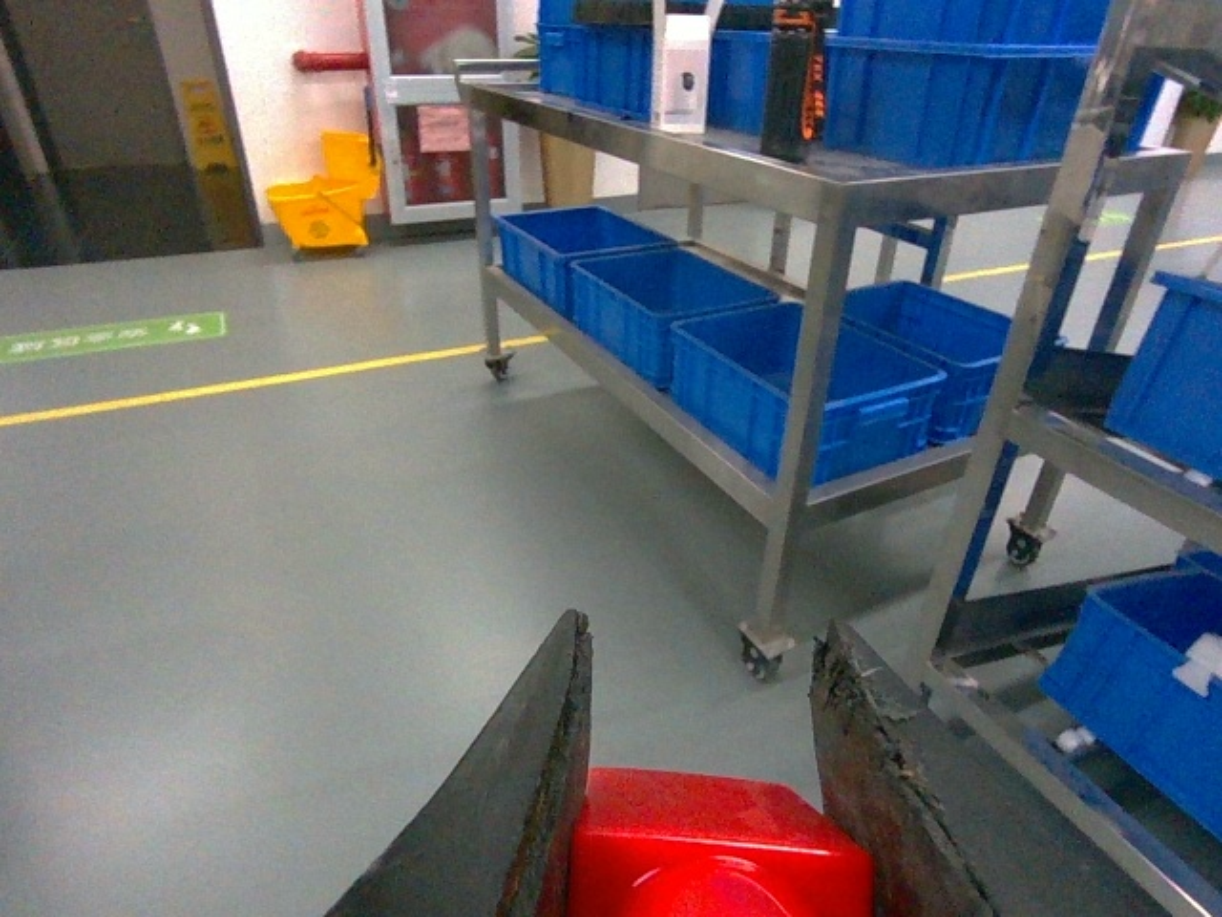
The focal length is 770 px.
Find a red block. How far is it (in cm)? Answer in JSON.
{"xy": [716, 849], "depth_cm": 7.5}
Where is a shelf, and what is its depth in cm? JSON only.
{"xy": [812, 344], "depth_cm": 108.4}
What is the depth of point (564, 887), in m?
0.08
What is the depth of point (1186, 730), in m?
0.91
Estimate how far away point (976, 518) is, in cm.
98.3
